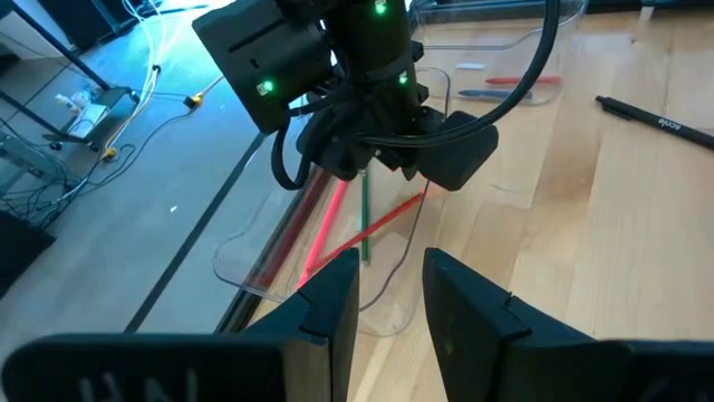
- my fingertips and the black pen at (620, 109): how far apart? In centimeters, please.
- Measured at the fingertips, my distance to the black pen at (620, 109) is 39cm.
